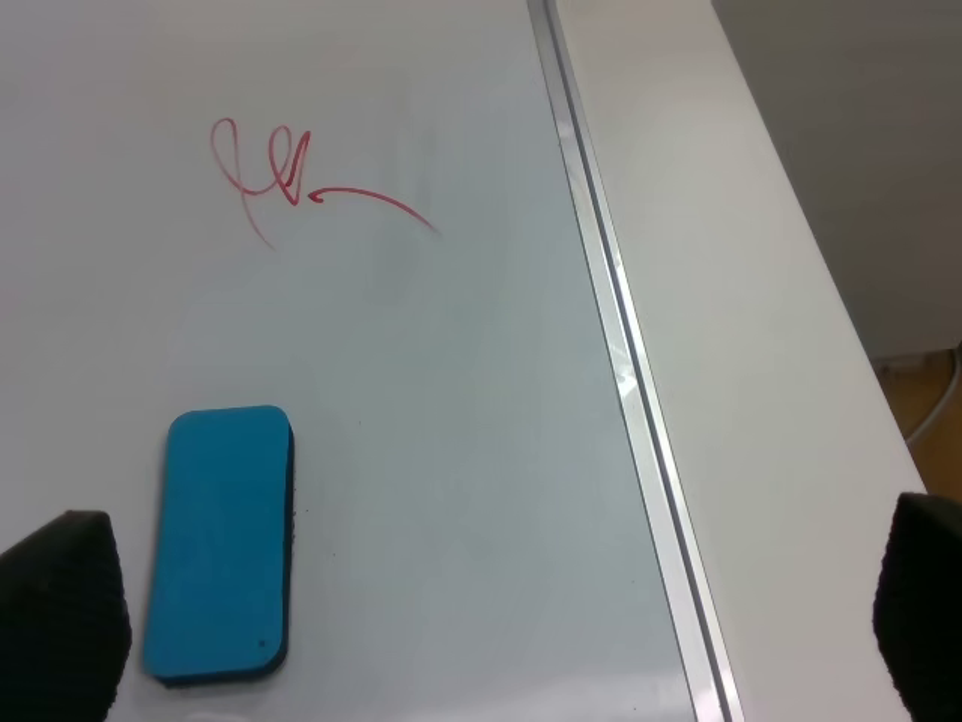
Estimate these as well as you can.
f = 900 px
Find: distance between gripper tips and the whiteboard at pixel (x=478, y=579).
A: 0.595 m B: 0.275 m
B
